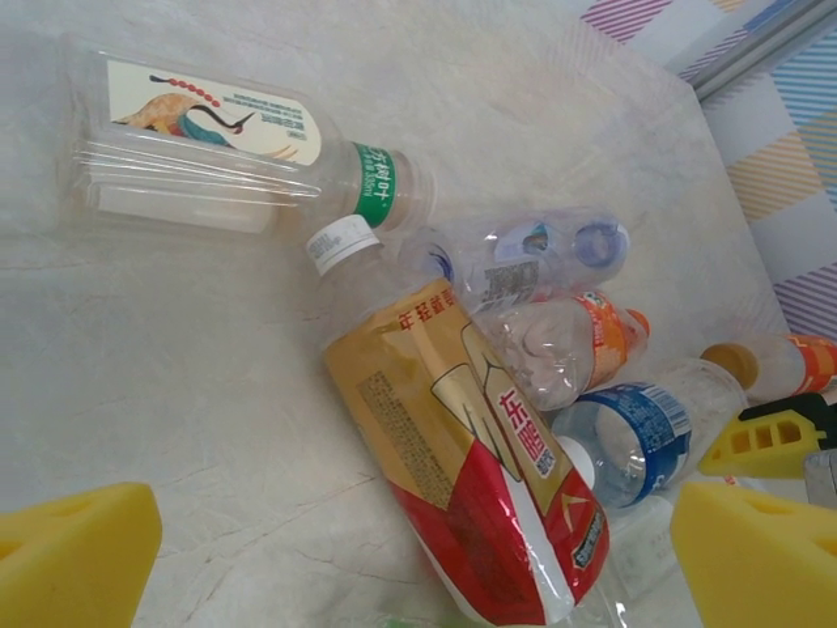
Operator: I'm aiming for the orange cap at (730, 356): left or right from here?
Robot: Right
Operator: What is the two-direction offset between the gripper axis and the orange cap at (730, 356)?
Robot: Right: 25.5 cm / down: 13.6 cm
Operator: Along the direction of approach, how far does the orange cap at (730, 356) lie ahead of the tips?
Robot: Roughly 28.3 cm
